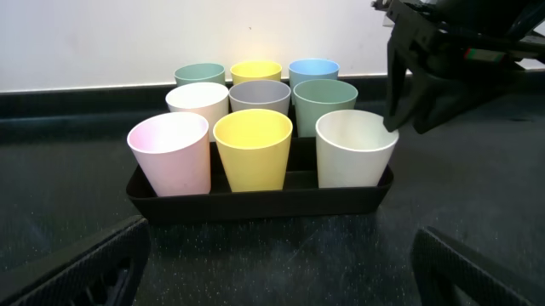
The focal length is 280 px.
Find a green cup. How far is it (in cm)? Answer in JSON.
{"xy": [324, 96], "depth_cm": 38.3}
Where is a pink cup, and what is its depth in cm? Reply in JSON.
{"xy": [167, 139], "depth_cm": 29.9}
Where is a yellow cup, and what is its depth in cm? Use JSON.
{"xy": [252, 131], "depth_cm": 30.2}
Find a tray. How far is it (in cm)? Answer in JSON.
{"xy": [303, 200], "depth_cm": 27.1}
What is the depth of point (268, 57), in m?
0.490
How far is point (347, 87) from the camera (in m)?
0.366
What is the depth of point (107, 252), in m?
0.075
